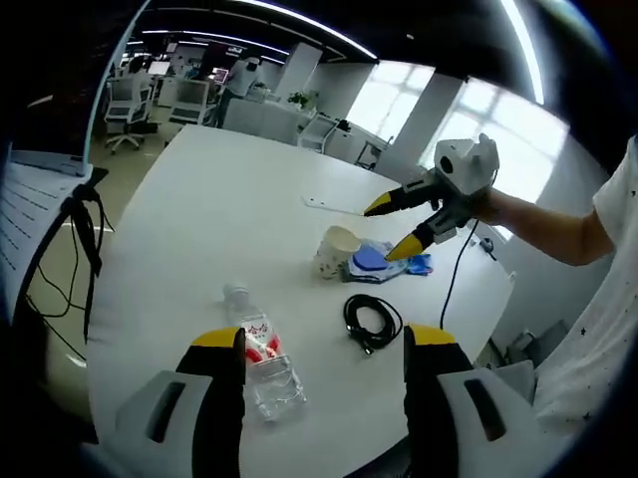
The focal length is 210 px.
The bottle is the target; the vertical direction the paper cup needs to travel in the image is down.
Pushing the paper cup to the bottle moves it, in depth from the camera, closer
